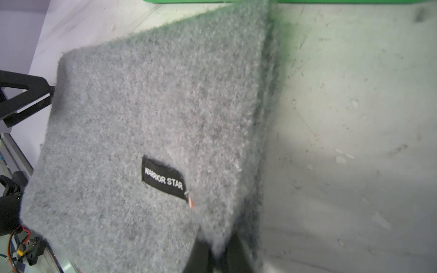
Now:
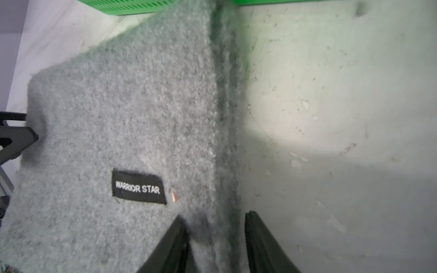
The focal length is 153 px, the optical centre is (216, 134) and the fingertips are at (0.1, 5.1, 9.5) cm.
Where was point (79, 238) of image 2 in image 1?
[107, 214]
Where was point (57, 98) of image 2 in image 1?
[93, 79]
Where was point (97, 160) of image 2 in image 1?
[130, 144]
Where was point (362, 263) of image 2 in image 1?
[406, 259]
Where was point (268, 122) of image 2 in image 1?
[314, 118]
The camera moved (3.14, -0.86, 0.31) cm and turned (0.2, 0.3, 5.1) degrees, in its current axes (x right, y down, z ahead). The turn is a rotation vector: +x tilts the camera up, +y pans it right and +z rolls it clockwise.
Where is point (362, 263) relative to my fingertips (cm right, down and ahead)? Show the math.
Match in image 1: (406, 259)
Lens distortion: small
Corrected for the turn = (406, 259) rotated by (-0.2, -0.3, -5.1) degrees = (415, 242)
Parallax in x = 415 − 362 = 53 px
Pixels from centre = 415 − 216 = 199 px
Depth = (focal length × move right − pixels from centre × move ahead) / parallax = (153 × 3.14 − 199 × 0.31) / 53 = (480.42 − 61.69) / 53 = 418.73 / 53 = 7.9 cm
Right of the camera ≈ 7.6 cm
Down from the camera ≈ 6.2 cm
Offset = (right, down, depth) − fingertips = (7.6, 6.2, 7.9) − (0.1, 5.1, 9.5) = (7.5, 1.1, -1.6) cm
Between the fingers? no
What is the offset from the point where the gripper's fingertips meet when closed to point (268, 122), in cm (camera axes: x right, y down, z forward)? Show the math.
Match in image 1: (314, 118)
Lens distortion: small
Corrected for the turn = (314, 118) rotated by (-0.2, -0.3, -5.1) degrees = (311, 110)
Parallax in x = 311 − 268 = 43 px
Pixels from centre = 311 − 216 = 95 px
Depth = (focal length × move right − pixels from centre × move ahead) / parallax = (153 × 3.14 − 95 × 0.31) / 43 = (480.42 − 29.45) / 43 = 450.97 / 43 = 10.5 cm
Right of the camera = (x − centre x) × depth / focal length = (268 − 216) × 10.5 / 153 = 3.6 cm
Down from the camera = (y − centre y) × depth / focal length = (122 − 134) × 10.5 / 153 = -0.8 cm
Offset = (right, down, depth) − fingertips = (3.6, -0.8, 10.5) − (0.1, 5.1, 9.5) = (3.5, -5.9, 1.0) cm
Between the fingers? no
